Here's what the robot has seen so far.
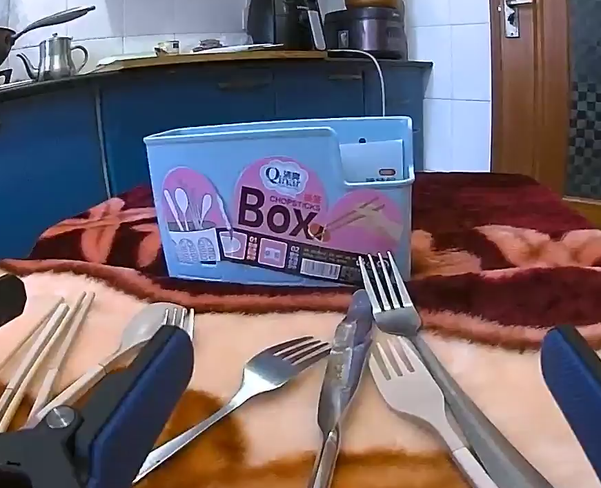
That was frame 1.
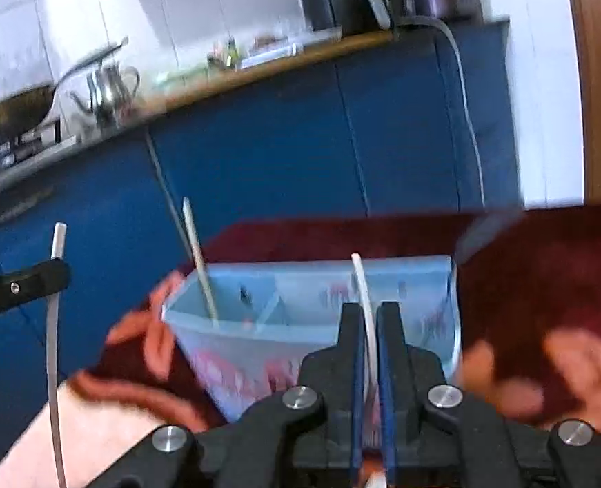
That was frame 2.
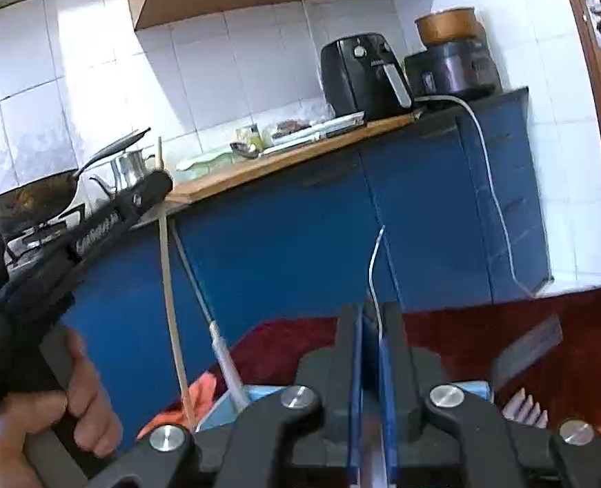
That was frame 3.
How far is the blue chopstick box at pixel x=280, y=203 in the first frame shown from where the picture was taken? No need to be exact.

I'd estimate 0.27 m.

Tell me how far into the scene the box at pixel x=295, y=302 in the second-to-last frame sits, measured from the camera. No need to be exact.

Its depth is about 0.30 m.

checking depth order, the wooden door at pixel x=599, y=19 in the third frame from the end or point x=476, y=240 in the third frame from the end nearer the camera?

Point x=476, y=240 in the third frame from the end, by the look of it.

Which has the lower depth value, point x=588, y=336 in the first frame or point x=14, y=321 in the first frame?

Should be point x=588, y=336 in the first frame.

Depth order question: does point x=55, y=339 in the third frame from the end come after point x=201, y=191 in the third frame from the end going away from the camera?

No.

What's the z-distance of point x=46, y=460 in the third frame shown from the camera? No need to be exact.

Approximately 0.15 m.

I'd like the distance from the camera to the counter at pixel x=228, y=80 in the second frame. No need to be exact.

Close to 0.77 m.

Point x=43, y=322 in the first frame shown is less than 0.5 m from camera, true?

Yes.

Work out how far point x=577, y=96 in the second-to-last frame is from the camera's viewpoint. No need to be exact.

I'd estimate 1.13 m.

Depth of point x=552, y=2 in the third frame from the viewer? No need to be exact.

The camera is 1.02 m from point x=552, y=2 in the third frame.

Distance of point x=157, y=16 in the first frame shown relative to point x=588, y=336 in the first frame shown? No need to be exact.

1.46 m or so.

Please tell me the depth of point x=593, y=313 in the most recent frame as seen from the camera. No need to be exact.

Close to 0.37 m.

